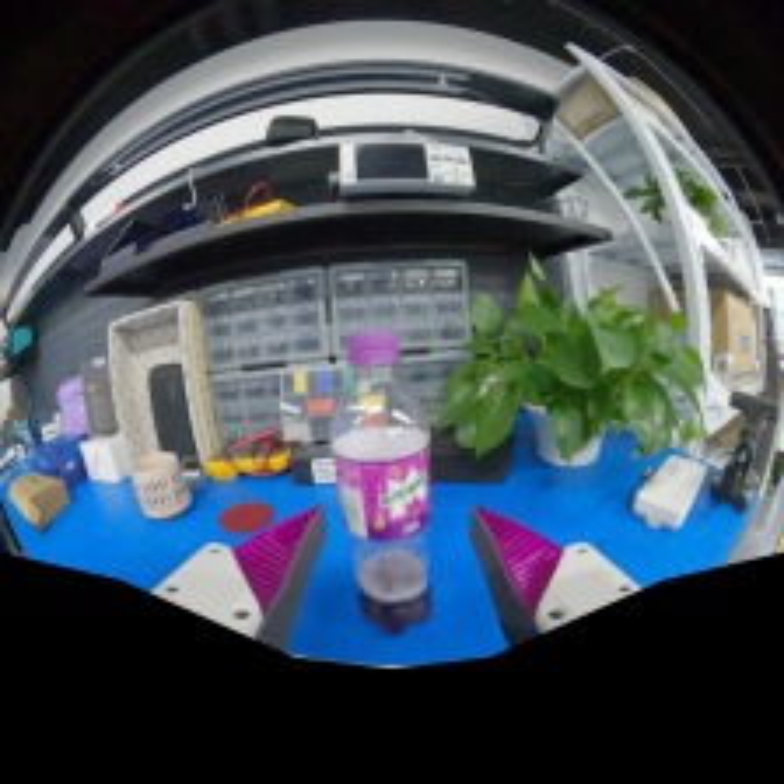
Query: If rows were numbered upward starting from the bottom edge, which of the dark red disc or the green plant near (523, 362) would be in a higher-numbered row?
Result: the green plant
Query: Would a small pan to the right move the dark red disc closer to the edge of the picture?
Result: yes
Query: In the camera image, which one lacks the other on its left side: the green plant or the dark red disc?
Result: the dark red disc
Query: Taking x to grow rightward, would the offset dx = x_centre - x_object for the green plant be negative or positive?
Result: negative
